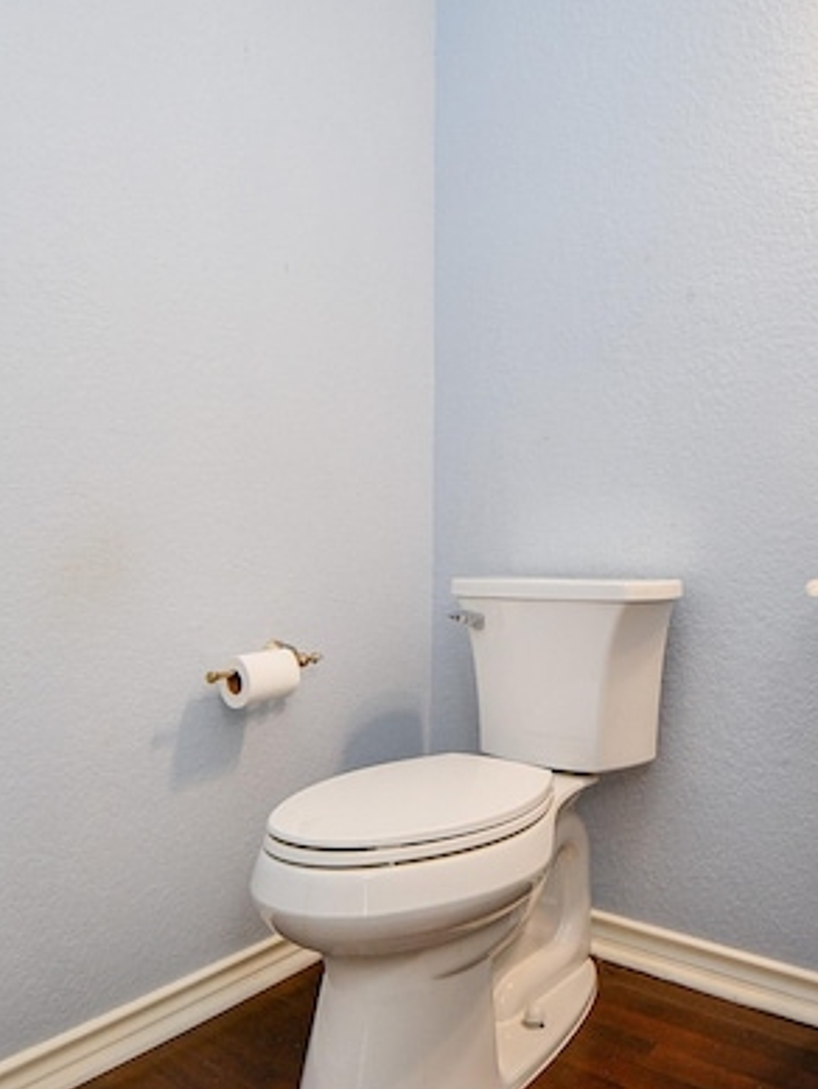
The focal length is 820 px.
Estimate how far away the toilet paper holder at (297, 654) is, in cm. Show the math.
Opposite edges: (205, 679), (321, 654)
Physical span ≈ 19.7 cm
Span in pixels = sqrt((321 - 205)^2 + (679 - 654)^2) = 119 px
Depth = focal length * physical span / span in pixels = 820 * 19.7 / 119 = 135.7 cm
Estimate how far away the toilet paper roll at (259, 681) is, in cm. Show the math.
Opposite edges: (218, 692), (303, 668)
Physical span ≈ 14.5 cm
Span in pixels = sqrt((303 - 218)^2 + (692 - 668)^2) = 88 px
Depth = focal length * physical span / span in pixels = 820 * 14.5 / 88 = 135.1 cm
